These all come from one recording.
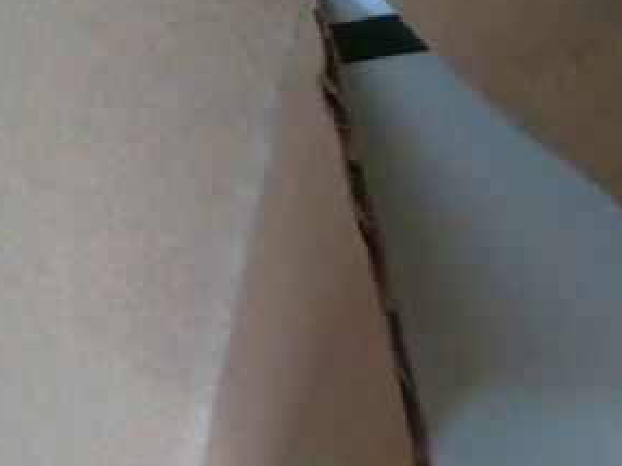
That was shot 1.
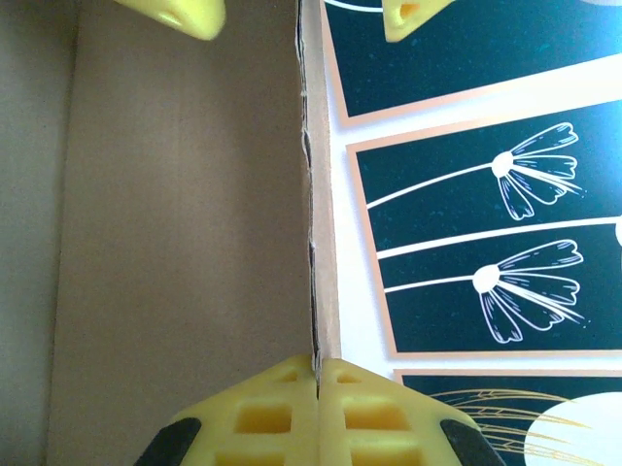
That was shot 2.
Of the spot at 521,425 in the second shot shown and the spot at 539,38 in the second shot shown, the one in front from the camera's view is the spot at 539,38 in the second shot shown.
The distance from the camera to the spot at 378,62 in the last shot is 43.4 cm.
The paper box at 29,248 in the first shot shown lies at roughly 14.1 cm from the camera.
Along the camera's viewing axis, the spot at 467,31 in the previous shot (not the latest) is 7.8 cm out.
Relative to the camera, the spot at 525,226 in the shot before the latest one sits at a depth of 8.0 cm.
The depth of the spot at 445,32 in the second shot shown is 40.4 cm.
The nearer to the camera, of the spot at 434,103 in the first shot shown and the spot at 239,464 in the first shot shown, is the spot at 434,103 in the first shot shown.
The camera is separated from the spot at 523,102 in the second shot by 40.8 cm.
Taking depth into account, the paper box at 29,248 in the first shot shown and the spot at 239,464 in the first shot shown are 5.1 cm apart.
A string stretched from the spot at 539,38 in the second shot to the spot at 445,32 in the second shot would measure 9.2 cm.
